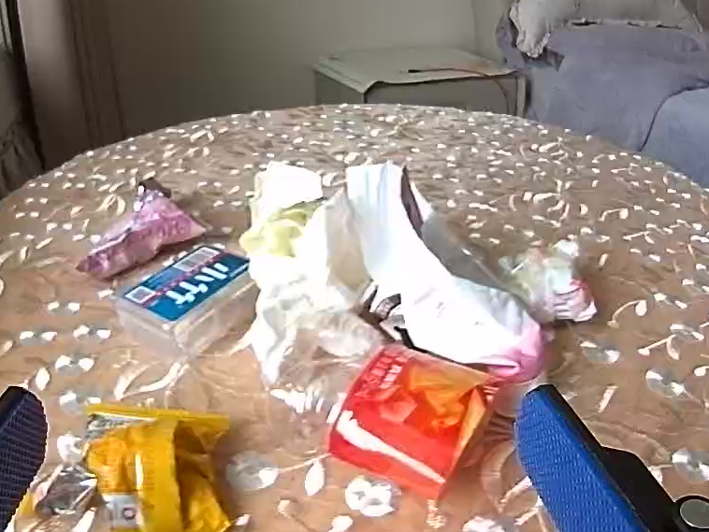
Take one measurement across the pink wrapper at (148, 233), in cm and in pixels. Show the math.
Real size ≈ 7.7 cm
Edge pixels: (105, 279), (175, 205)
Size in the image = √((175 − 105)² + (279 − 205)²) = 102 px
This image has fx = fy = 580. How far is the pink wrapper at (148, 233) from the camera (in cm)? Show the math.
Distance = focal length × real size ÷ size in the image = 580 × 7.7 ÷ 102 = 43.8 cm
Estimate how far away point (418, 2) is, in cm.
160.9
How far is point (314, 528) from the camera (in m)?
0.223
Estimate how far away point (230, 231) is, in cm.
47.0
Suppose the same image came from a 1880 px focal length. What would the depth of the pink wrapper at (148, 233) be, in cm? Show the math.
Distance = focal length × real size ÷ size in the image = 1880 × 7.7 ÷ 102 = 141.9 cm
